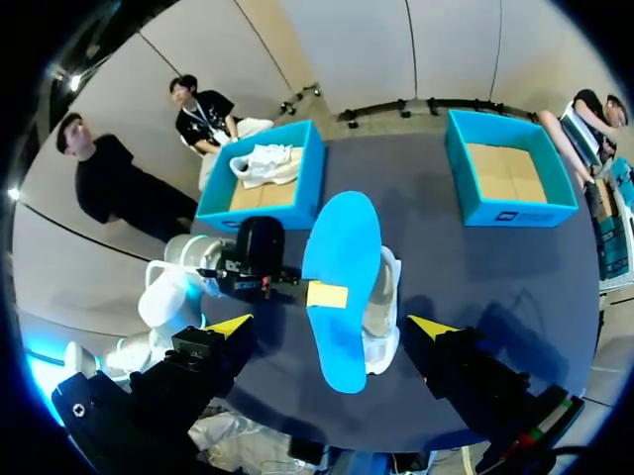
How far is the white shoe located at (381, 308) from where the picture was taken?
~381 millimetres
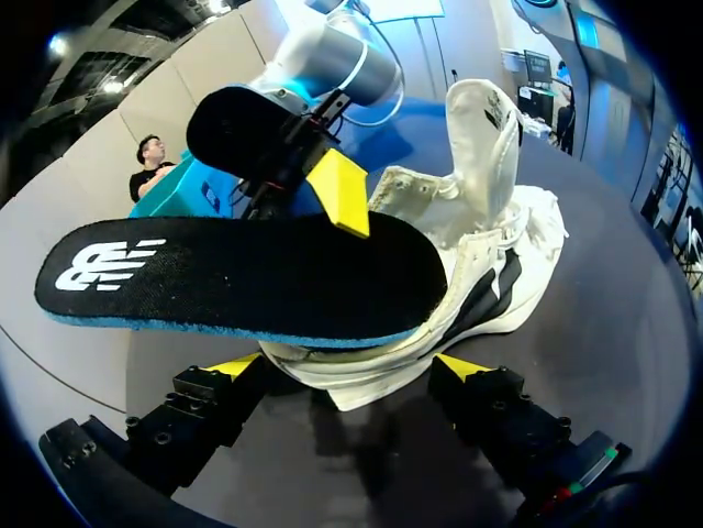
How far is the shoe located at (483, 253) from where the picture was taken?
~103 millimetres
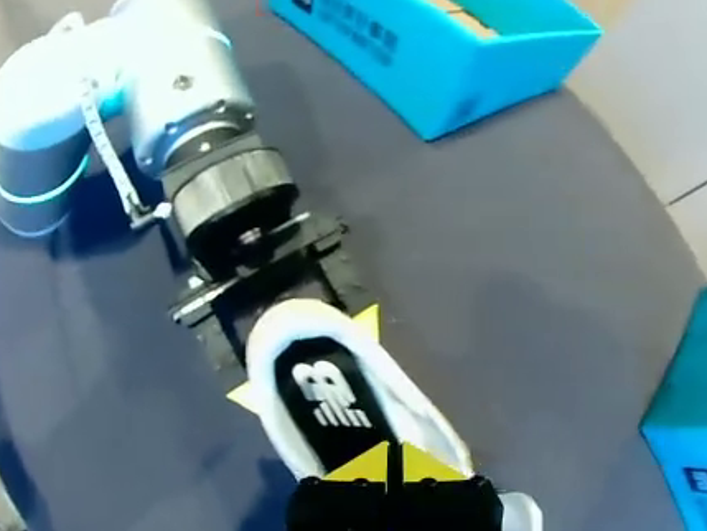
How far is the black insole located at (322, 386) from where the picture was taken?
~220 millimetres
